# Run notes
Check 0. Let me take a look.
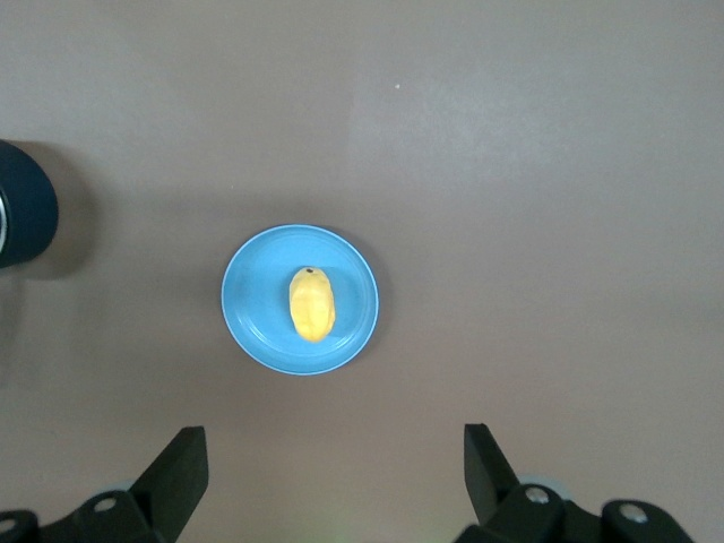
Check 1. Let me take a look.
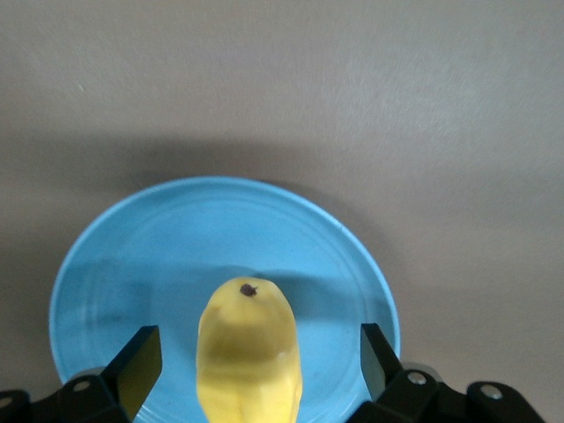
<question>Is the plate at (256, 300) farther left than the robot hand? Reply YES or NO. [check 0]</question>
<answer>YES</answer>
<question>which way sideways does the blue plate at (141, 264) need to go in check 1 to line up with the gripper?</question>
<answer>right</answer>
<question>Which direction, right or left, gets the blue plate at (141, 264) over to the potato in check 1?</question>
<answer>right</answer>
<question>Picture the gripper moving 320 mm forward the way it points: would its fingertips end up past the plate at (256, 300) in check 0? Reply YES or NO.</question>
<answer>NO</answer>
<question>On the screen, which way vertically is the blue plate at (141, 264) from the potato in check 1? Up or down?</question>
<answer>up</answer>
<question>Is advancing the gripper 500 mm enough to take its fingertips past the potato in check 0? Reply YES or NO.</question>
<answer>YES</answer>
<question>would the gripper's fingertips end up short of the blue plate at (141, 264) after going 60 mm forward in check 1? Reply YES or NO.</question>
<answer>NO</answer>
